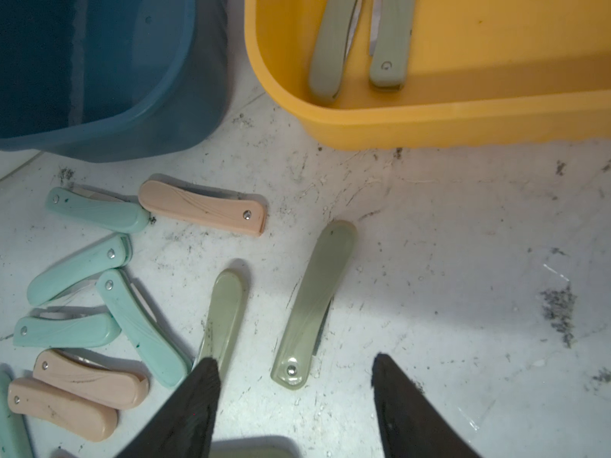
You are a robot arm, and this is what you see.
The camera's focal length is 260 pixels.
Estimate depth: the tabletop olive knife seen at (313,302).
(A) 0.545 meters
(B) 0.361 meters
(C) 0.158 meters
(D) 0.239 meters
C
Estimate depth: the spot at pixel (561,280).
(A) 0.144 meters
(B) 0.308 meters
A
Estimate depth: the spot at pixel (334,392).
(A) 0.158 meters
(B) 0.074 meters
A
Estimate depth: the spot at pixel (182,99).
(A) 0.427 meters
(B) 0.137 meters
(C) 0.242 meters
B
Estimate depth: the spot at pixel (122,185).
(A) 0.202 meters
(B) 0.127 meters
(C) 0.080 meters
A
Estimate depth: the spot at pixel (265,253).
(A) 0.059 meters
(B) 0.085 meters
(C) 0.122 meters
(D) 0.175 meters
D
